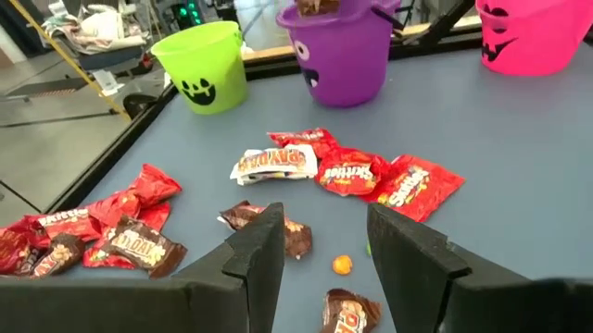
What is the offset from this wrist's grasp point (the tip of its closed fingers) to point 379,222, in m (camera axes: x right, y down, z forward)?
(0.015, -0.003, -0.017)

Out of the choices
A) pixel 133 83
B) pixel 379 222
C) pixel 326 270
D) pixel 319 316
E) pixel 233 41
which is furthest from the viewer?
pixel 133 83

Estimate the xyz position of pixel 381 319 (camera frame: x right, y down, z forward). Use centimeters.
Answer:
(5.9, 10.7, 21.3)

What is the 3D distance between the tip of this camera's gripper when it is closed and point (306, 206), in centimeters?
20.2

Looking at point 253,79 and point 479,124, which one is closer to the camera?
point 479,124

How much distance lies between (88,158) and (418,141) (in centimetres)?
262.2

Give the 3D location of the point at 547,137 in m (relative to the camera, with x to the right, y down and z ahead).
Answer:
(0.267, -0.035, 0.319)

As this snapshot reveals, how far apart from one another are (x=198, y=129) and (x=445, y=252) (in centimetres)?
46.4

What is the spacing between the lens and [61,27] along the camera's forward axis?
2369 millimetres

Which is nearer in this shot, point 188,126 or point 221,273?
point 221,273

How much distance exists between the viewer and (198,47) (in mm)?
438

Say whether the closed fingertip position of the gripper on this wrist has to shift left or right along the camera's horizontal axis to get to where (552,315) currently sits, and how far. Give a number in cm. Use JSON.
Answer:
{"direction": "right", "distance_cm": 2.1}

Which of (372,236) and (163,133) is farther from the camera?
(163,133)

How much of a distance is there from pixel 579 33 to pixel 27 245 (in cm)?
69.6

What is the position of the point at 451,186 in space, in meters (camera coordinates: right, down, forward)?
(0.147, 0.016, 0.288)

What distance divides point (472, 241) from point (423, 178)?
77 mm

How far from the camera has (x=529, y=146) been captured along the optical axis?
0.313 m

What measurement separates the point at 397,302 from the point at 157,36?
13.782 ft

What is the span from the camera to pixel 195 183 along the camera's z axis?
376 millimetres

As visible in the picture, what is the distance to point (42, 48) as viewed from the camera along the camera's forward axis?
452.9cm

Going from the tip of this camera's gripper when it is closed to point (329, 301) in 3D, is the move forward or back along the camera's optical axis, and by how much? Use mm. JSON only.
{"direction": "forward", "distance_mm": 97}

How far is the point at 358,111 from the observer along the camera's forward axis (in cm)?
42.9

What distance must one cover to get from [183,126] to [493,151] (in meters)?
0.445

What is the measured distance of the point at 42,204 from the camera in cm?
192.8

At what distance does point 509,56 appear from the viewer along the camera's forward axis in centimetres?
41.2

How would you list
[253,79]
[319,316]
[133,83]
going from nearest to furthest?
[319,316] → [253,79] → [133,83]

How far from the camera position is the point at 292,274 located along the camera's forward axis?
255 millimetres
